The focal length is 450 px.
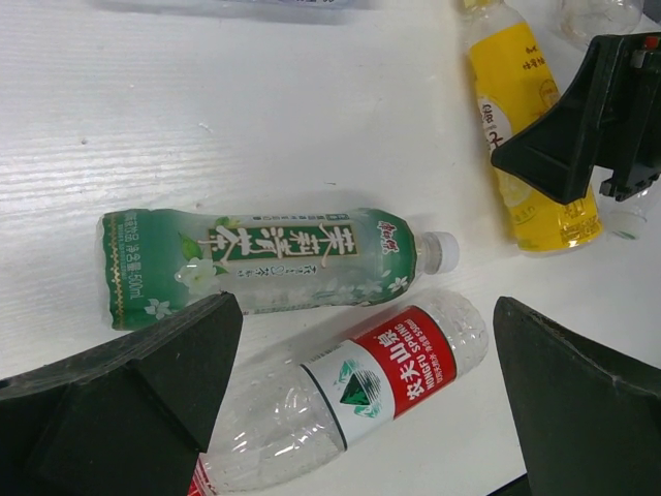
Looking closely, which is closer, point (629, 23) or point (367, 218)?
point (367, 218)

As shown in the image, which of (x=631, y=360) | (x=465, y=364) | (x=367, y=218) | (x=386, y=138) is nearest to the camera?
(x=631, y=360)

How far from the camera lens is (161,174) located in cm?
28.3

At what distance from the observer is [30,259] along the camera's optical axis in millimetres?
262

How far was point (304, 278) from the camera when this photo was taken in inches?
10.04

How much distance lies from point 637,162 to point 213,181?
0.27m

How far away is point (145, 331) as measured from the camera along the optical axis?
0.11 meters

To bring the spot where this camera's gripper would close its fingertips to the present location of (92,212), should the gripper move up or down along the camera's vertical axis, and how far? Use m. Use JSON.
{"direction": "up", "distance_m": 0.039}

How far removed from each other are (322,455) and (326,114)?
22.4cm

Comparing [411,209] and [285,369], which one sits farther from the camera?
[411,209]

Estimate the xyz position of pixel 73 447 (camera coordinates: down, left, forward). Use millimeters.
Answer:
(32, 41, 75)

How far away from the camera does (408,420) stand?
0.36 m

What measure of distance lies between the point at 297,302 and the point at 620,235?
33.8 centimetres

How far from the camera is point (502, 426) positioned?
1.307ft

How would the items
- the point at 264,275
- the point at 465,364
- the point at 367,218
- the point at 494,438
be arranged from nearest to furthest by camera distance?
the point at 264,275 → the point at 367,218 → the point at 465,364 → the point at 494,438

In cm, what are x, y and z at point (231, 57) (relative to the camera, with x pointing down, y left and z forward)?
(-12.1, 6.2, 29.4)

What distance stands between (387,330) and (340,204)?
0.10m

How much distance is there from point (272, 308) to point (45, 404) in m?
0.19

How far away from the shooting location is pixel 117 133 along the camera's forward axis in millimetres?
273

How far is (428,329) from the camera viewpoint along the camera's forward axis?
0.974 ft

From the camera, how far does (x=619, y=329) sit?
45.3 cm

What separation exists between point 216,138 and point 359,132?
0.10m

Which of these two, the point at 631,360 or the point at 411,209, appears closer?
the point at 631,360

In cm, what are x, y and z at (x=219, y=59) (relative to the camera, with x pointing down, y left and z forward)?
(-11.8, 6.9, 29.1)

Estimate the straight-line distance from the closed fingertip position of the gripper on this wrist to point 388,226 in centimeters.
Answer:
13.5

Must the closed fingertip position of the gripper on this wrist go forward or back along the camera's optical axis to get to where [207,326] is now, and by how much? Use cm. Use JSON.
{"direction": "back", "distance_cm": 2.2}

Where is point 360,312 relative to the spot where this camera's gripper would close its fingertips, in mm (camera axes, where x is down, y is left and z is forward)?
(31, -12, 189)
